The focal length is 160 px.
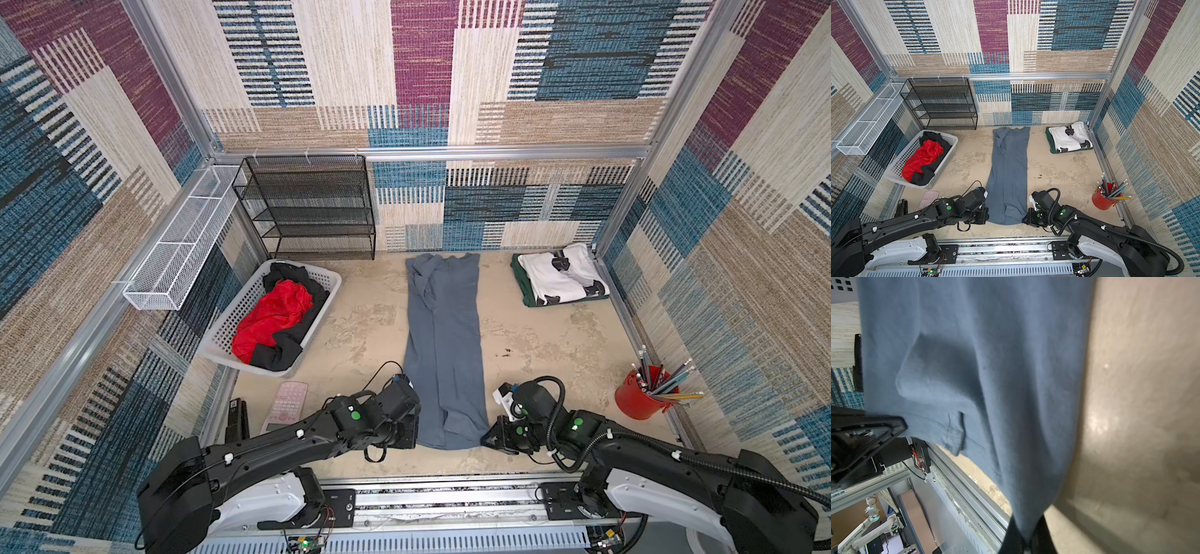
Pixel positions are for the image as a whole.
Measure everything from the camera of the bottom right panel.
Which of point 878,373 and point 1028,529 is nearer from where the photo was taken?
point 1028,529

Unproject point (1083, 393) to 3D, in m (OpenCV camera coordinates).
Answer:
(0.027, -0.008, 0.059)

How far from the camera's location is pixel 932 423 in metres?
0.158

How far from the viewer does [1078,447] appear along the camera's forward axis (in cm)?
7.2

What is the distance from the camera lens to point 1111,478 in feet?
0.211

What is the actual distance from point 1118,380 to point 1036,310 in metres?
0.036

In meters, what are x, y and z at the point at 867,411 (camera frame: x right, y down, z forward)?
(-0.145, -0.004, 0.165)

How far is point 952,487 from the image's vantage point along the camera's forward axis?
26.4cm

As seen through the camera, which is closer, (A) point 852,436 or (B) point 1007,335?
(B) point 1007,335

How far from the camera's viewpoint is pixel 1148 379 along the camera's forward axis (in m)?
0.046

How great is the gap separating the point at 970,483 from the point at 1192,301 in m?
0.220

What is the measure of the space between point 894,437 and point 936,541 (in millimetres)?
630

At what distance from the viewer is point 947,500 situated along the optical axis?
0.299m

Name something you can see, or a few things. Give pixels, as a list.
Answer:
- grey cloth (999, 373)

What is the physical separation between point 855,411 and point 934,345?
14.3 centimetres

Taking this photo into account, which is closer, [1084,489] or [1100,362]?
[1100,362]

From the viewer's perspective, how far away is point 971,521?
0.226m

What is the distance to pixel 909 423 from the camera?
17.4cm
